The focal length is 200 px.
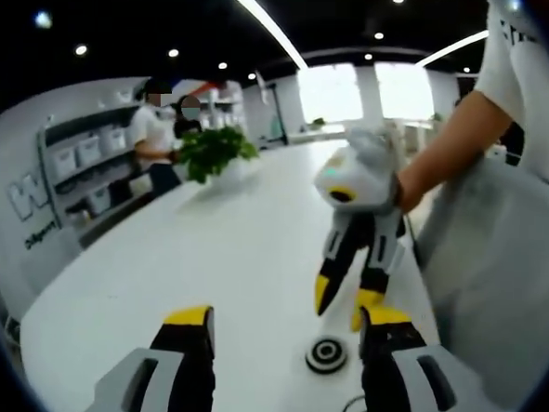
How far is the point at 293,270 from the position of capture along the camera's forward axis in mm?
311

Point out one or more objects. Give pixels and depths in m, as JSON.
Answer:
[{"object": "wheel", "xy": [326, 354], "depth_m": 0.150}]

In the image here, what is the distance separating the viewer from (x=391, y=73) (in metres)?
3.400

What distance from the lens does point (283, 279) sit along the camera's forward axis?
296mm

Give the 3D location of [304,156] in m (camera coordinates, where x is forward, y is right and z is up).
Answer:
(1.222, 0.187, 0.315)

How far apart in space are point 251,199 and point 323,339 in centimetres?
53.9

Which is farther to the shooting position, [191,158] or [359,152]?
[191,158]

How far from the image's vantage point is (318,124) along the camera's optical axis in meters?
3.902

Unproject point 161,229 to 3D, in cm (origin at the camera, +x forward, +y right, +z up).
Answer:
(59.9, -39.2, -7.6)

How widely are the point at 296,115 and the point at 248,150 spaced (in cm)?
441.3

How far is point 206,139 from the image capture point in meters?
0.723

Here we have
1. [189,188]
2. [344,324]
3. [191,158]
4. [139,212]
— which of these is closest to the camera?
[344,324]

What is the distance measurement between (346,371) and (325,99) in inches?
201.90

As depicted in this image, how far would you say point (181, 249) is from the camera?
0.445 meters

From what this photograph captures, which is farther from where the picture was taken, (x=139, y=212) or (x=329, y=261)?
(x=139, y=212)

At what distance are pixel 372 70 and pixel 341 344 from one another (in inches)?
212.41

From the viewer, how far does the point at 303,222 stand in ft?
1.477

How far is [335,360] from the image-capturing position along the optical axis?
0.141 metres
